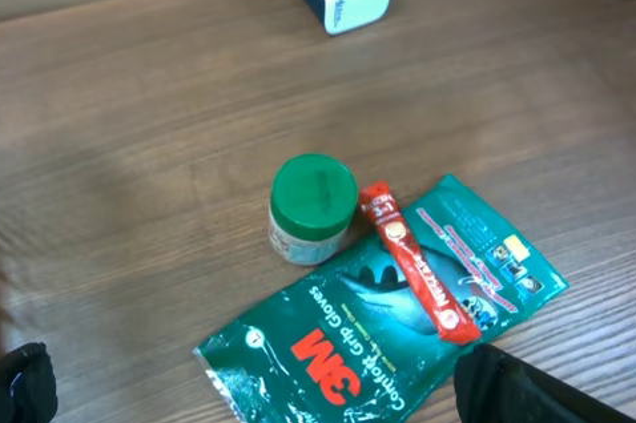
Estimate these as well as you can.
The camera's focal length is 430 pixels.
What's the green lid's width? Roughly is fine. Answer in a sentence.
That'd be about 62 millimeters.
